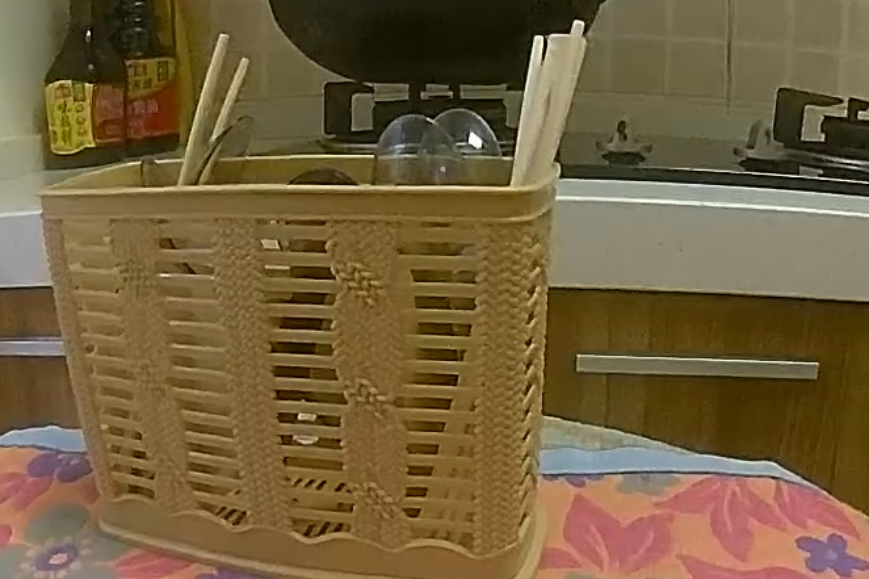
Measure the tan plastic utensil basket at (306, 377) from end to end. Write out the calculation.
Real span ≈ 16.4 cm
Edges: (286, 577), (299, 157)
Apparent span = √((299 − 286)² + (577 − 157)²) = 420 px
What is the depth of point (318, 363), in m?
0.259
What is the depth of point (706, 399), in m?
0.481
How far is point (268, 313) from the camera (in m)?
0.254
